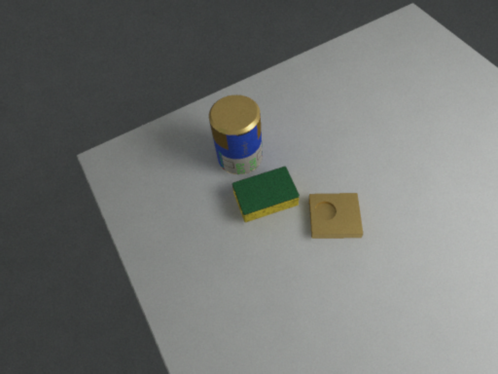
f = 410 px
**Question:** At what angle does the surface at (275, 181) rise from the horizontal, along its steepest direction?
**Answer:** 0 degrees

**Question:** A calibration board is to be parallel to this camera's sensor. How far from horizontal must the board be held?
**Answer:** 31 degrees

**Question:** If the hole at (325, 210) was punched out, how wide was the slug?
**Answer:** 3.1 cm

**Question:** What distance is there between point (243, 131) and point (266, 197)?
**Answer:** 10.2 cm

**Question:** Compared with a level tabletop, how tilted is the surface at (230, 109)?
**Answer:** 0 degrees

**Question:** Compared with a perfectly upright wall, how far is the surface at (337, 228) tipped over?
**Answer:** 90 degrees

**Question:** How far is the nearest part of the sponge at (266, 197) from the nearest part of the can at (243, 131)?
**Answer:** 2.4 cm

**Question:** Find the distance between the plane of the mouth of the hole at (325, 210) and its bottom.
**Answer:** 0.7 cm

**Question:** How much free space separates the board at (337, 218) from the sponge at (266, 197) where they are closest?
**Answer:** 1.6 cm

